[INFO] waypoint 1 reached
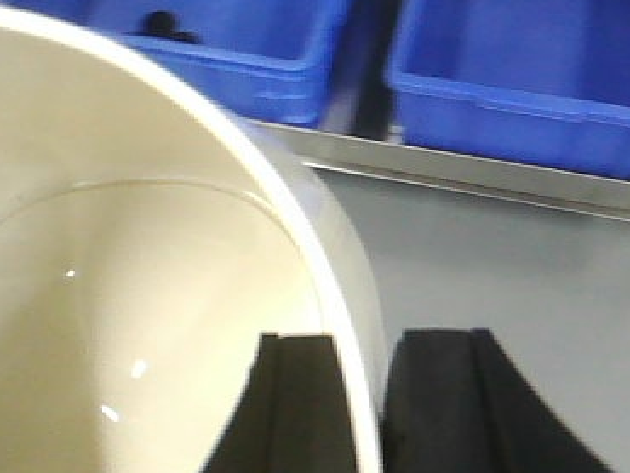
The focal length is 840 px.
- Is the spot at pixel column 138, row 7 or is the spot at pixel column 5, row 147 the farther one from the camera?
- The spot at pixel column 138, row 7
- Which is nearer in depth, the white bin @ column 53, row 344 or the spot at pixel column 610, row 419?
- The white bin @ column 53, row 344
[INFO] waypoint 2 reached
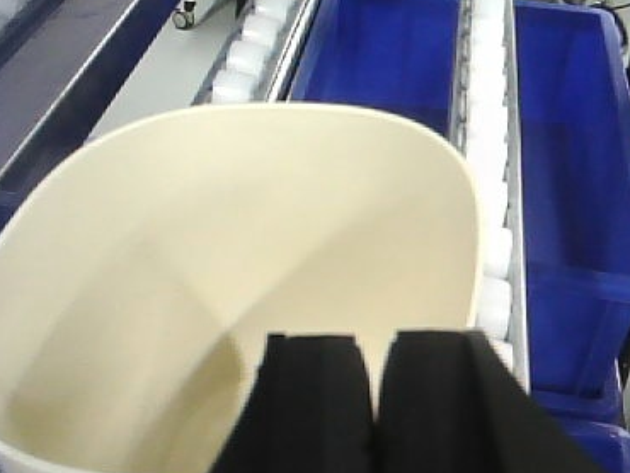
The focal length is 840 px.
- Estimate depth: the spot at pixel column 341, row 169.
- 28.0 cm
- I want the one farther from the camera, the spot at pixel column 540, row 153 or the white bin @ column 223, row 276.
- The spot at pixel column 540, row 153
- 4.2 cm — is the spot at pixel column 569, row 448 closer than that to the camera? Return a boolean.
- False
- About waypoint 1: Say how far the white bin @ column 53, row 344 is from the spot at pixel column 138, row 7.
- 107.7 cm
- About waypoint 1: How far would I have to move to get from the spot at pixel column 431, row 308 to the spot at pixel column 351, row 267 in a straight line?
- 109.7 cm
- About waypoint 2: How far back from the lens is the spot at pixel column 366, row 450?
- 9.2 cm
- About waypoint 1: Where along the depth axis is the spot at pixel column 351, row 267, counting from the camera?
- 11.5 cm
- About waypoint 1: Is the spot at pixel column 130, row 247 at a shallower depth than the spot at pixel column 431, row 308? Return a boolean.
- True
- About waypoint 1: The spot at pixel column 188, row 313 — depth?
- 17.3 cm
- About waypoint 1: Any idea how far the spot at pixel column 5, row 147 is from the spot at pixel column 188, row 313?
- 4.8 cm
